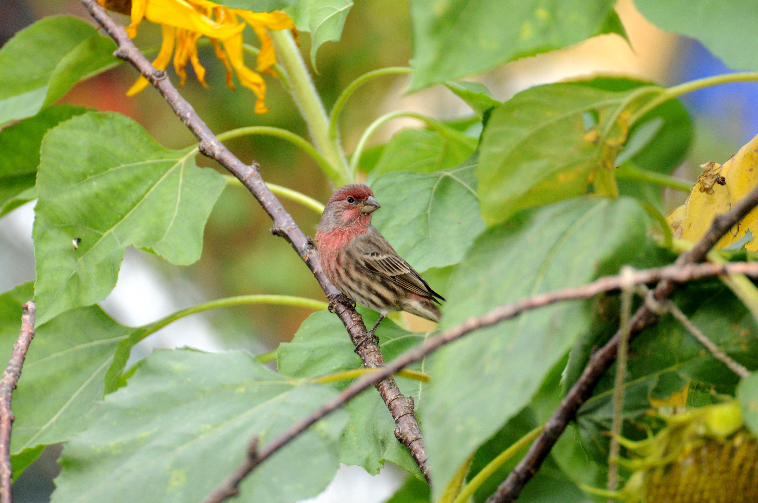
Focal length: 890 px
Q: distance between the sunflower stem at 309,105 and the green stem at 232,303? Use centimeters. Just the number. 18.7
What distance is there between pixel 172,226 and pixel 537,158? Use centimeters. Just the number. 30.1
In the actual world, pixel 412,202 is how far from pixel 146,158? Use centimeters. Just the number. 21.2
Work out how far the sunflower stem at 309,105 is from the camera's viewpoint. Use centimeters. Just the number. 76.9
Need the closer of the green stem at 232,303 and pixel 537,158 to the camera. pixel 537,158
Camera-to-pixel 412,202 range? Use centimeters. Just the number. 66.5
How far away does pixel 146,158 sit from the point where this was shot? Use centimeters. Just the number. 69.5
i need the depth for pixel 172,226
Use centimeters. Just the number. 66.2
